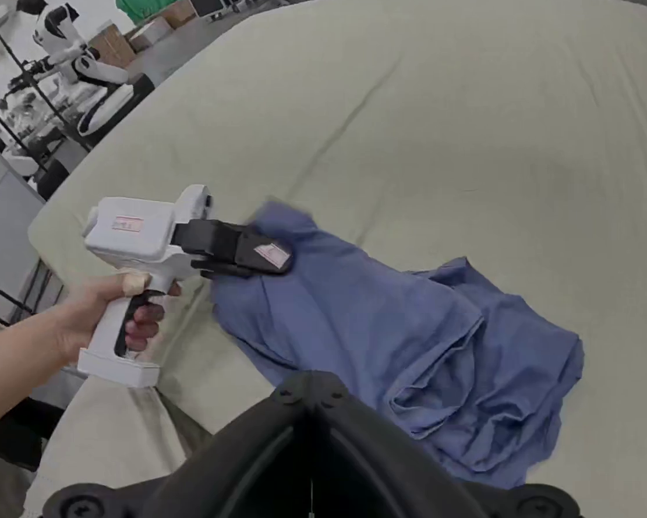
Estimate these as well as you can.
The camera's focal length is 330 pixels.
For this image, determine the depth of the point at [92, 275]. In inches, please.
about 21.3in
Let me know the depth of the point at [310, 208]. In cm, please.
about 44.0cm
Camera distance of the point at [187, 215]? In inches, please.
about 13.0in
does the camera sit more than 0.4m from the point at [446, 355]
no
